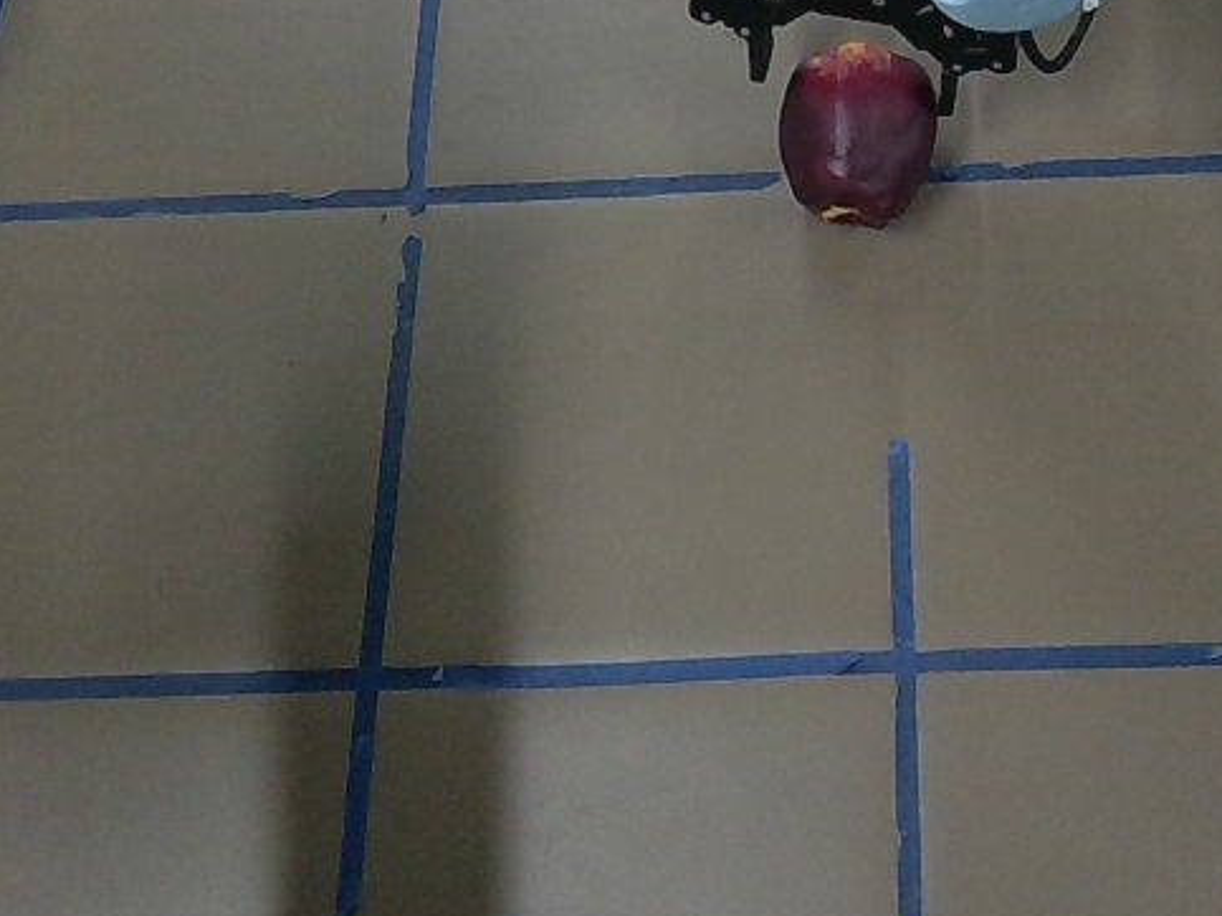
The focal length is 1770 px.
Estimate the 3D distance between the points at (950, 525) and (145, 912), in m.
0.387
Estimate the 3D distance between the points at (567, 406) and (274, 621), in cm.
16.3
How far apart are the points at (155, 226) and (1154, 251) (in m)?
0.503
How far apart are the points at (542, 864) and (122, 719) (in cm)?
20.5
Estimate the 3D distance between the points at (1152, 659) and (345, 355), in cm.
41.0
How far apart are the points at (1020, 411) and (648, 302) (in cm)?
18.9
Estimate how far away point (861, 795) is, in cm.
76.6
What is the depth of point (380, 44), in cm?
93.7
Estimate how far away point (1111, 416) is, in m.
0.829
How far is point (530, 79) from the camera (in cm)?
91.8
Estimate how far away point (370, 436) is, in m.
0.842
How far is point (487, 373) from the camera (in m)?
0.856
